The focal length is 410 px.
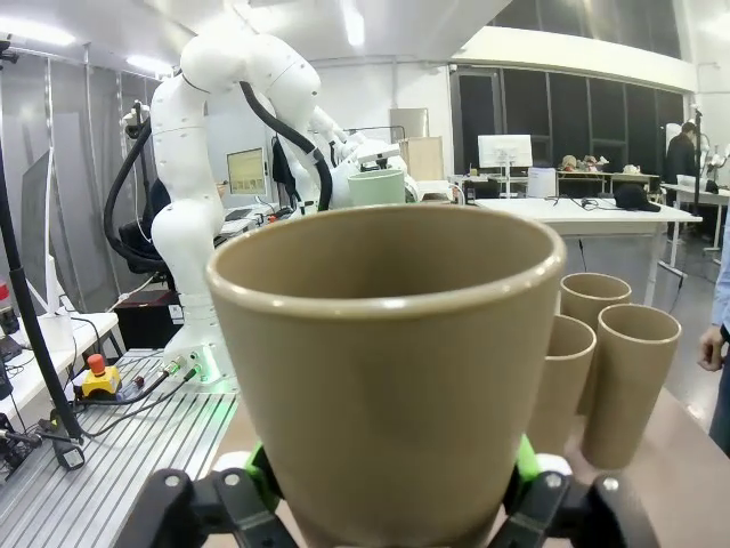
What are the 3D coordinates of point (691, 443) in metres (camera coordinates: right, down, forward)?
(0.394, 0.183, 0.350)

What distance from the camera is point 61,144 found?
3.005m

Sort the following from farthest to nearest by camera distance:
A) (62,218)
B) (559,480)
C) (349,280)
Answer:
(62,218), (349,280), (559,480)

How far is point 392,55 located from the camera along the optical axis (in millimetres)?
5312

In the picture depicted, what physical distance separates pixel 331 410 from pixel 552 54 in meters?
6.623

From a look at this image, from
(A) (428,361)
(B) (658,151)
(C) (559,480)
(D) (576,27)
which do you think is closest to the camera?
(A) (428,361)

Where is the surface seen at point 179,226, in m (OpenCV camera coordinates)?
(-0.333, -0.116, 0.679)

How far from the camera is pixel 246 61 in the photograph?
2.230ft

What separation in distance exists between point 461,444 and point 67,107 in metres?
4.565

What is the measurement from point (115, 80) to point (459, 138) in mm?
4886

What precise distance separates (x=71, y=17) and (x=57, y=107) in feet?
2.967

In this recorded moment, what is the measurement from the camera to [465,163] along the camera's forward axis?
5971mm

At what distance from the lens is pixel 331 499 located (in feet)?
0.255

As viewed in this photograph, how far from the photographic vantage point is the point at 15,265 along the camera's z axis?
41.5 centimetres

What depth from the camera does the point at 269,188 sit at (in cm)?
328.0

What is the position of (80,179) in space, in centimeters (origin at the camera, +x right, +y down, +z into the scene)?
(-294.0, -115.3, 339.5)

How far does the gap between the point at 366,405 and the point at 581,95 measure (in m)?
6.804

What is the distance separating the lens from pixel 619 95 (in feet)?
16.145

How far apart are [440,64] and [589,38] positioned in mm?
2377

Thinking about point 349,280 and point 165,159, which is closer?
point 349,280

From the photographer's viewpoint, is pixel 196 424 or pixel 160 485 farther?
pixel 196 424

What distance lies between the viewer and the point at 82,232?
3512 mm
